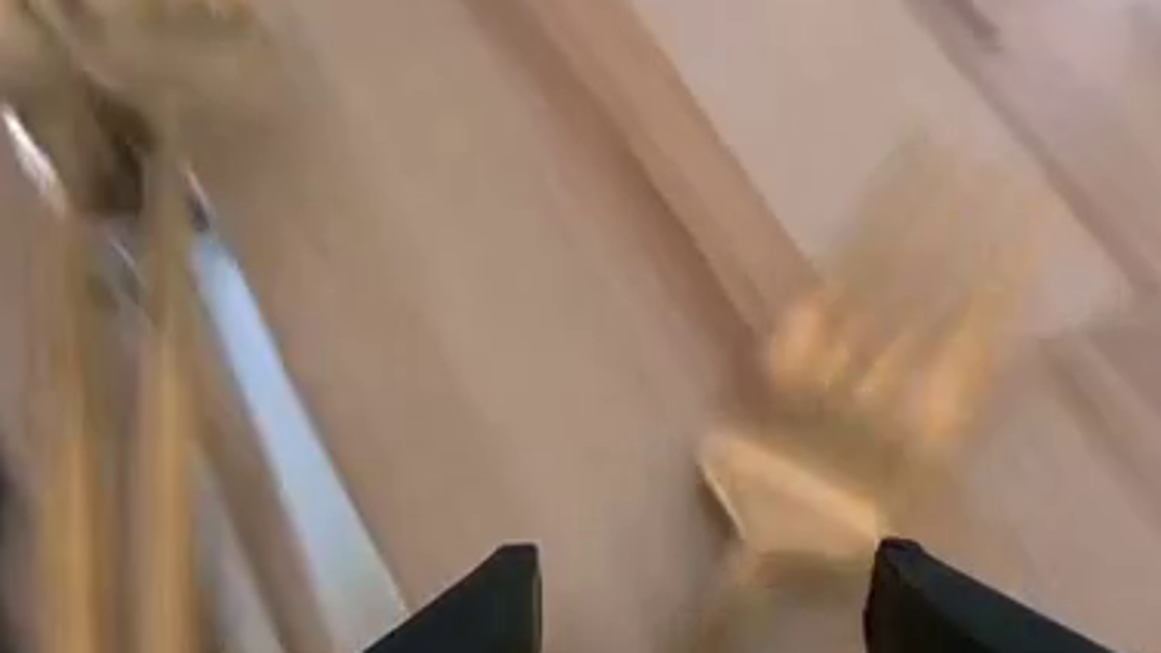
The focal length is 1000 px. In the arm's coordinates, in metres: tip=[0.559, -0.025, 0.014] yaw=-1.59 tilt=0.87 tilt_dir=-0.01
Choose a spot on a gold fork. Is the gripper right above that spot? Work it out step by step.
Gold fork: pixel (885, 346)
Where the gripper would land: (710, 623)
Gap right in the picture ≈ 0.026 m
Gap up in the picture ≈ 0.040 m
Picture right, in the arm's axes = (cos(yaw), sin(yaw)) = (cos(-1.59), sin(-1.59)) = (-0.019, -1.000)
Picture up, in the arm's axes = (-sin(yaw), cos(yaw)) = (1.000, -0.019)
Move = gap right × picture right + gap up × picture up = 0.026 × (-0.019, -1.000) + 0.040 × (1.000, -0.019) = (0.040, -0.027) m
Goal = tip + move = (0.559, -0.025) + (0.040, -0.027) = (0.599, -0.052) m
Distance to move = √(0.040² + (-0.027)²) = 0.048 m
Lined up (within 0.02 m)? 0.048 ≥ 0.02, so no
